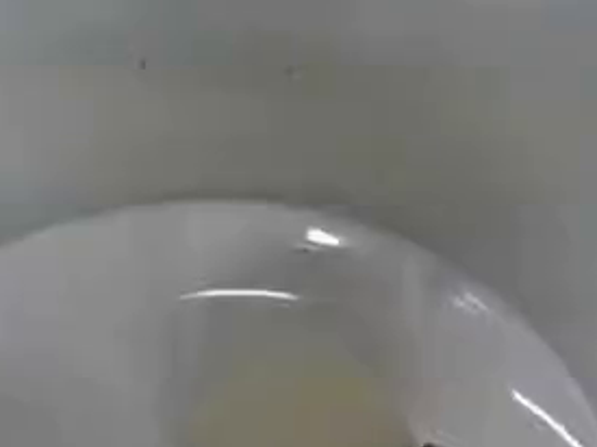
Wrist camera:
- camera depth of the bun at x=296, y=445: 9.0 inches
- distance camera to pixel x=367, y=311: 9.5 inches
- viewer distance to pixel x=179, y=96: 10.0 inches
- farther from camera (pixel x=365, y=276 vs pixel x=372, y=27): pixel x=372, y=27
